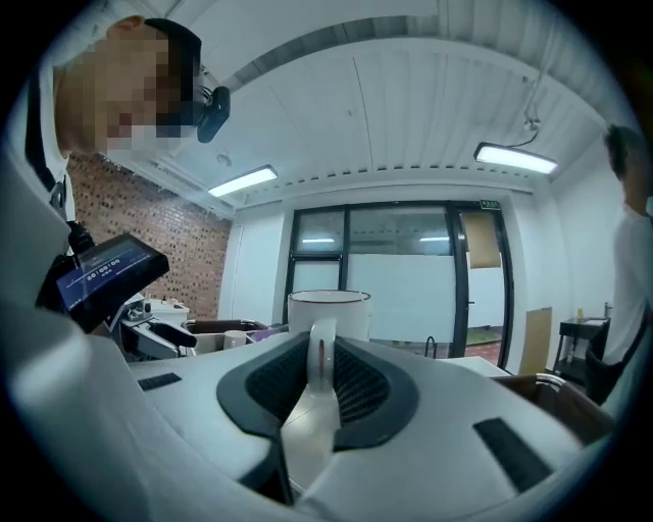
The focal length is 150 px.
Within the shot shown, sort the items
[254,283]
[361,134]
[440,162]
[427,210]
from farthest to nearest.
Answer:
[254,283] > [427,210] > [440,162] > [361,134]

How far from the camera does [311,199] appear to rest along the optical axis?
2.44m

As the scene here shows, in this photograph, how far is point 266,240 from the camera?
2.55 m

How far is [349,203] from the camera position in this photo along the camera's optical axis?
247.2 centimetres

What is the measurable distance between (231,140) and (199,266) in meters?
2.15

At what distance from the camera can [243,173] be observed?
1.61 m

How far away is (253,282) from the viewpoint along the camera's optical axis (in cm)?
246.3

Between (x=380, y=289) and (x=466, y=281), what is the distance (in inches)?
49.89

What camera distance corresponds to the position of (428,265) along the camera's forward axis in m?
1.96

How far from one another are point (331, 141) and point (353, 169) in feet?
1.96

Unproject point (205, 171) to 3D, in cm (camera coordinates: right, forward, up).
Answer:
(-195.2, 194.8, 137.4)

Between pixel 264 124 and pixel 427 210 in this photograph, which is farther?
pixel 427 210

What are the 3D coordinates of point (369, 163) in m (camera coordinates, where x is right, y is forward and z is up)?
(0.623, 1.893, 1.275)

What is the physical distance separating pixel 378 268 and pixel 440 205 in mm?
1439

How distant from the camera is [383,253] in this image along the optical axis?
222.2 centimetres

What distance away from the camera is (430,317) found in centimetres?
180.5

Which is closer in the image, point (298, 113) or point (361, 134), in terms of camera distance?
point (298, 113)
